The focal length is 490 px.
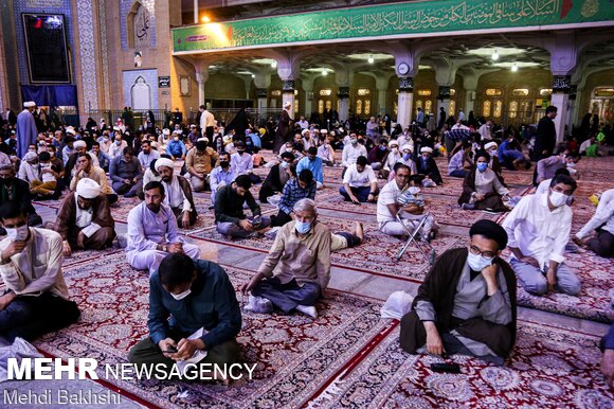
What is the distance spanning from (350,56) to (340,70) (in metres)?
1.48

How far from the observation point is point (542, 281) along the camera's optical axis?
3103mm

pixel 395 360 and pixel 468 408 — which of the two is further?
pixel 395 360

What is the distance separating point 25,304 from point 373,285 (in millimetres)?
2091

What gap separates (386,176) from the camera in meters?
7.87

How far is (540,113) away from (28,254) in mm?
19896

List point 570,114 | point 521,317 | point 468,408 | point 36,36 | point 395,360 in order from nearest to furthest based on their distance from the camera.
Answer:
point 468,408 → point 395,360 → point 521,317 → point 570,114 → point 36,36

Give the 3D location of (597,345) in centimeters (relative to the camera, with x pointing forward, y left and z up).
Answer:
(254, -151, -74)

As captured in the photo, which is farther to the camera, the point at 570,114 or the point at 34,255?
the point at 570,114

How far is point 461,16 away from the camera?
1062cm

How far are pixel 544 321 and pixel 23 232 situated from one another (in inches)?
114

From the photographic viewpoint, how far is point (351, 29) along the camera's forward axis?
478 inches

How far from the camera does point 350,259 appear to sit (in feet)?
13.1

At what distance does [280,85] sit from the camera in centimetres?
2421

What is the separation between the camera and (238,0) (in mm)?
15620

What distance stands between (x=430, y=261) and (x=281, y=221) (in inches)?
63.6

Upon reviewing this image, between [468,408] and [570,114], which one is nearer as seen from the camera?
[468,408]

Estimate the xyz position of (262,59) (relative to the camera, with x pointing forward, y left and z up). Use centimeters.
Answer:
(1770, 162, 520)

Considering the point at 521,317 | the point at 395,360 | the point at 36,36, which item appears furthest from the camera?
the point at 36,36

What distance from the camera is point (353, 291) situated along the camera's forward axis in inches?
129

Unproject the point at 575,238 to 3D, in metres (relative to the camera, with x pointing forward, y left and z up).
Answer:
(4.39, -2.41, -0.31)

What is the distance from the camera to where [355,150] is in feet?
27.8

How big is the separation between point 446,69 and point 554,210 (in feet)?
44.6
